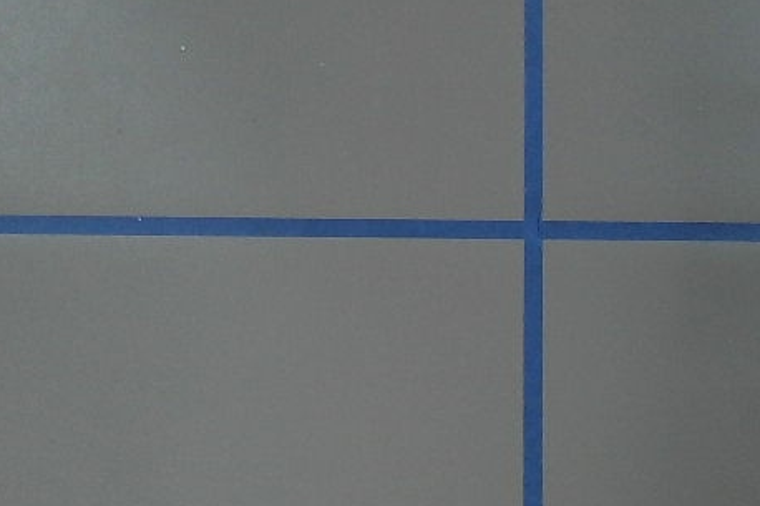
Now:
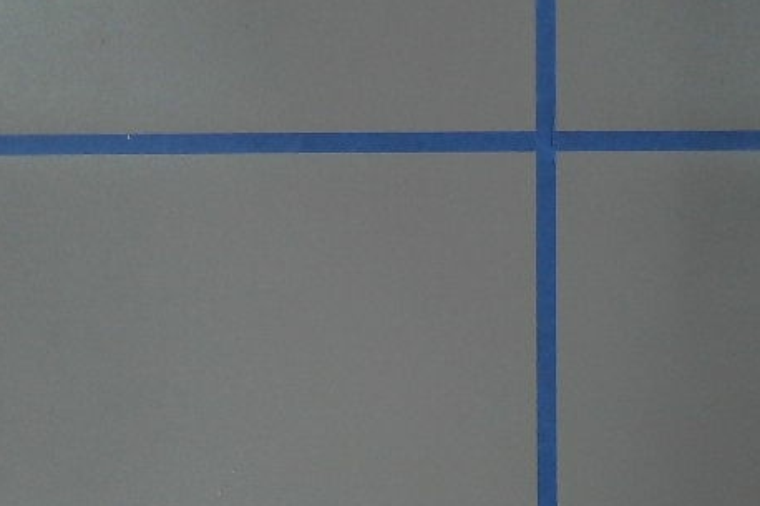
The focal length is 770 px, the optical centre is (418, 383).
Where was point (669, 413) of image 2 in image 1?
[652, 490]
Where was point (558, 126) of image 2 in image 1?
[545, 216]
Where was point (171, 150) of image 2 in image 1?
[180, 232]
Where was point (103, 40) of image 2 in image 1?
[120, 130]
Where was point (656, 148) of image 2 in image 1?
[637, 238]
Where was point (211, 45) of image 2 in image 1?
[221, 136]
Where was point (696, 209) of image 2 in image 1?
[675, 295]
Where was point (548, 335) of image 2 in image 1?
[535, 413]
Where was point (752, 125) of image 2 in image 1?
[728, 217]
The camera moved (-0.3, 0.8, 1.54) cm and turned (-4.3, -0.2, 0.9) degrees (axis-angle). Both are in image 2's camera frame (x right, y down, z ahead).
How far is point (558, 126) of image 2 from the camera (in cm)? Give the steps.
Same point in image 1: (545, 216)
Lens distortion: small
With the camera's turn undone = (545, 216) rotated by (4.3, 0.2, -0.9) degrees = (547, 152)
Shift in y = 152 - 126 = 26 px
Pixels from centre = 152 - 383 = -231 px
Depth = (focal length * move down - pixels from centre * move ahead) / shift = (770 * 0.8 - (-231) * 1.54) / 26 = (616 - (-355.74)) / 26 = 971.74 / 26 = 37.4 cm
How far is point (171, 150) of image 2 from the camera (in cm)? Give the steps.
Same point in image 1: (180, 232)
Lens distortion: small
With the camera's turn undone = (180, 232) rotated by (4.3, 0.2, -0.9) degrees = (176, 175)
Shift in y = 175 - 150 = 25 px
Pixels from centre = 175 - 383 = -208 px
Depth = (focal length * move down - pixels from centre * move ahead) / shift = (770 * 0.8 - (-208) * 1.54) / 25 = (616 - (-320.32)) / 25 = 936.32 / 25 = 37.5 cm
